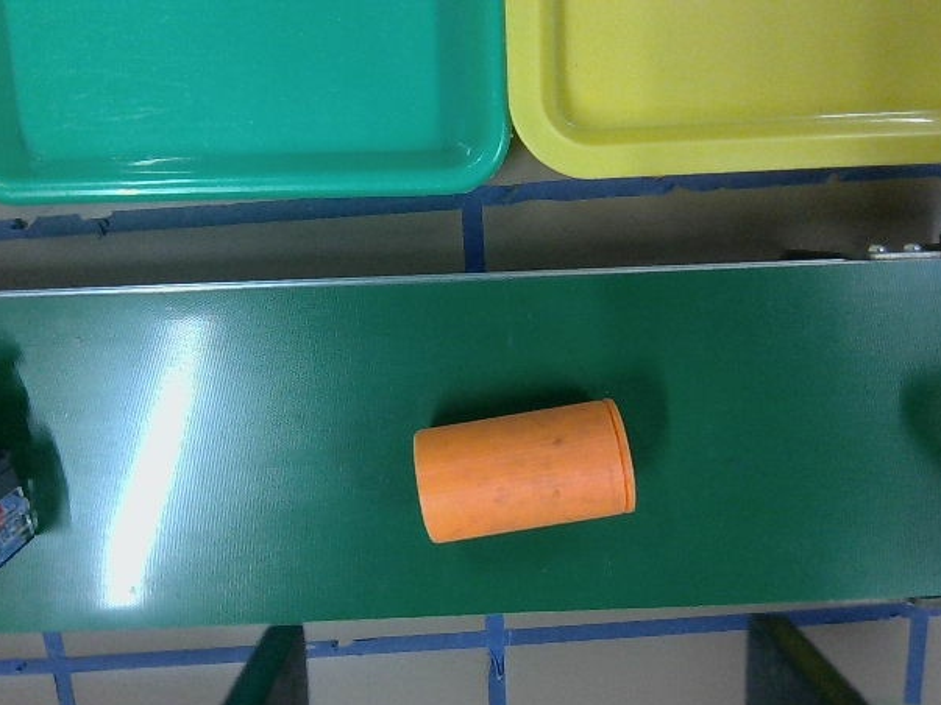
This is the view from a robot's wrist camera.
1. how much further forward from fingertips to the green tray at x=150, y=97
About 0.194 m along the axis.
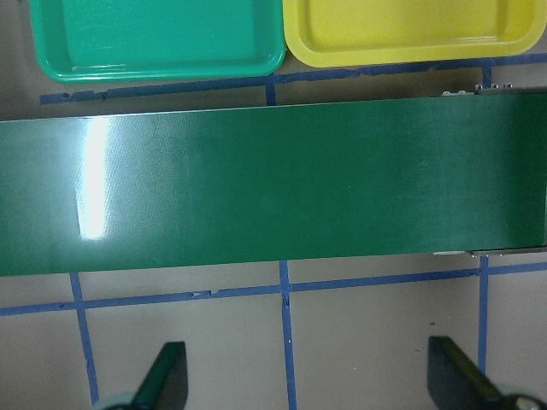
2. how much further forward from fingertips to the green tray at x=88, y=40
About 0.276 m along the axis.
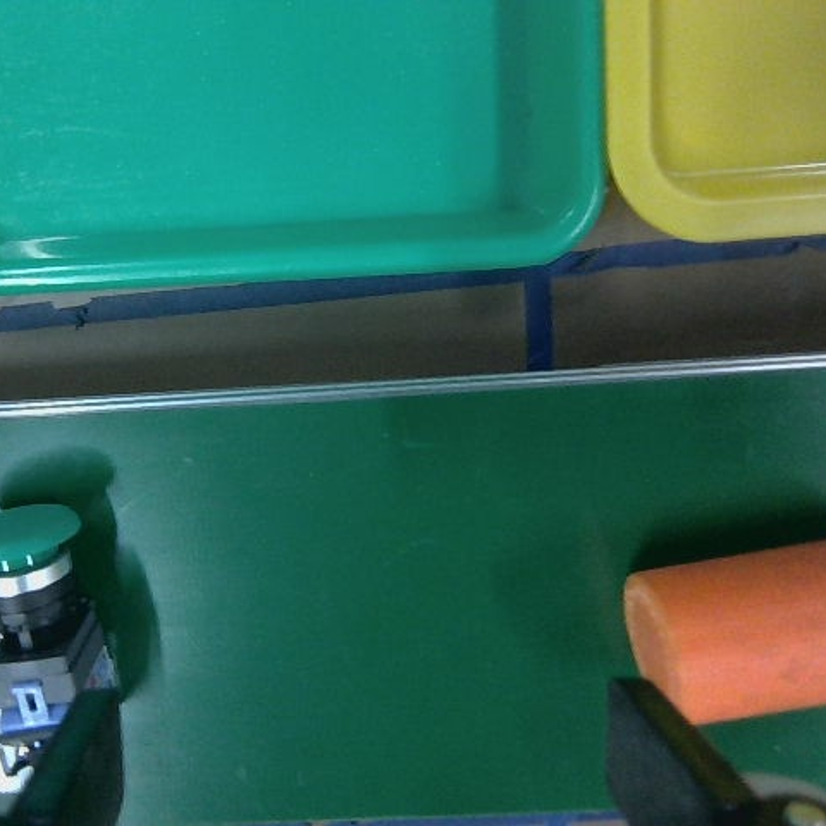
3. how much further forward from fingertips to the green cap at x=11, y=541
About 0.083 m along the axis.
